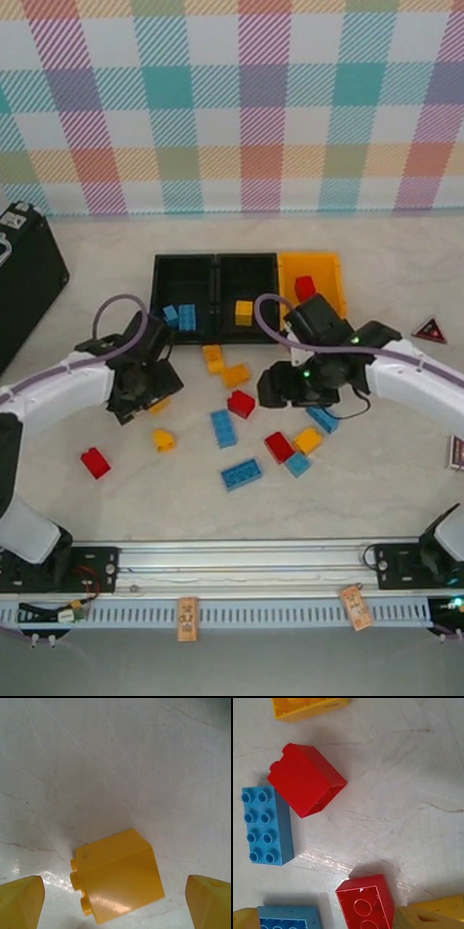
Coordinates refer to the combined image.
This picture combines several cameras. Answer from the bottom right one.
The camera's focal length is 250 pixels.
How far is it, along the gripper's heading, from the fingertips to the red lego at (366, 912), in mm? 64 mm
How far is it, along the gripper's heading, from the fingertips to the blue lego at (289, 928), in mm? 82 mm
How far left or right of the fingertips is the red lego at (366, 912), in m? right 0.030 m
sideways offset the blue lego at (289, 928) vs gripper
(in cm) left 2.8 cm
